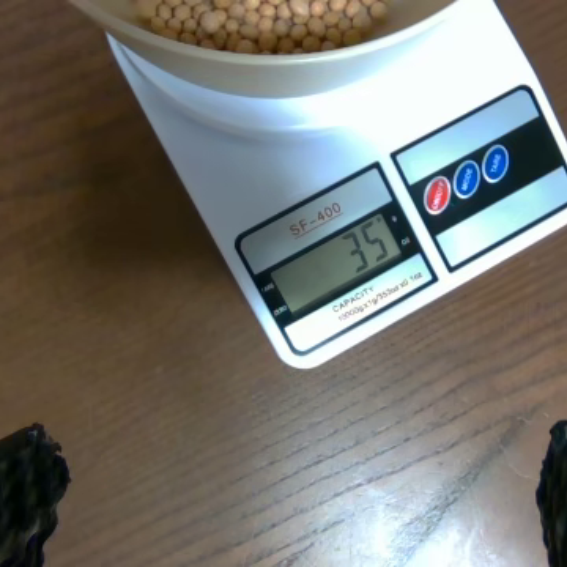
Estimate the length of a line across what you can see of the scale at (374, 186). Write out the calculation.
Physical size ≈ 15.3 cm
Edges: (199, 210), (515, 39)
Size in the image = √((515 - 199)² + (210 - 39)²) = 359 px
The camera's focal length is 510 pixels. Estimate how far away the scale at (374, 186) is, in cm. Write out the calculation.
Depth = focal length · physical size / size in the image = 510 · 15.3 / 359 = 21.7 cm
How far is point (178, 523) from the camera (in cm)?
21.6
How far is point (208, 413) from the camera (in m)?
0.217
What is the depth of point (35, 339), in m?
0.212
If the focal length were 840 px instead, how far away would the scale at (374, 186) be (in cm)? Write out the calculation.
Depth = focal length · physical size / size in the image = 840 · 15.3 / 359 = 35.8 cm
